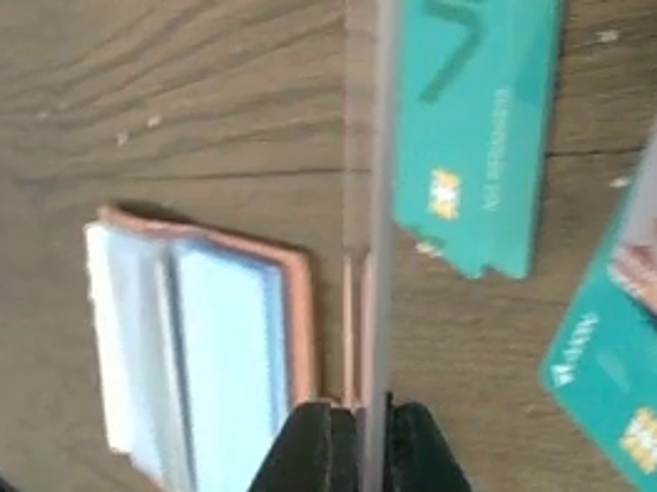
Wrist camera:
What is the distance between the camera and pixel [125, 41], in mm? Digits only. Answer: 368
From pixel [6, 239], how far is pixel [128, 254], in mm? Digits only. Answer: 212
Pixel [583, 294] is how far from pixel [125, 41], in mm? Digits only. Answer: 234
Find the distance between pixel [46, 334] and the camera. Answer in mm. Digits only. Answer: 515
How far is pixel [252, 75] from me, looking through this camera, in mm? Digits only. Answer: 291
